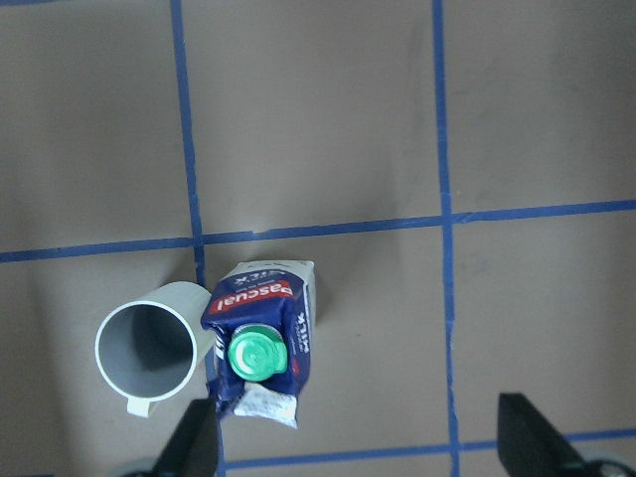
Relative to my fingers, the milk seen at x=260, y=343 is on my left.
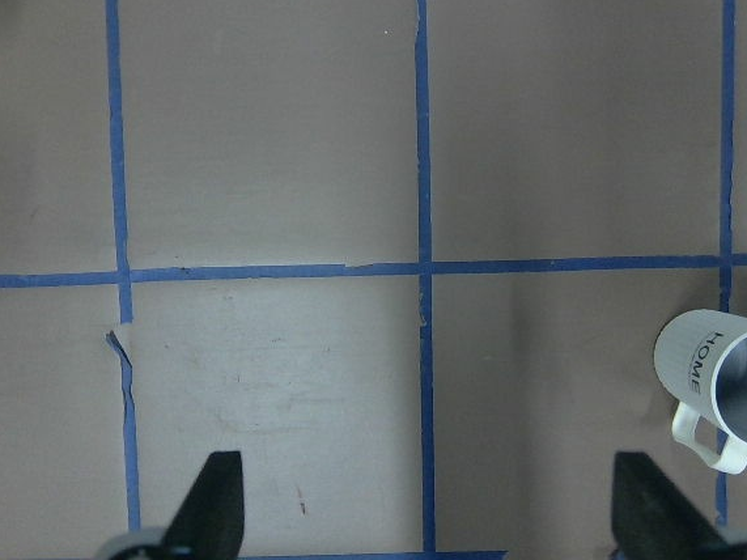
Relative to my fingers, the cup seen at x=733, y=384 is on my right.
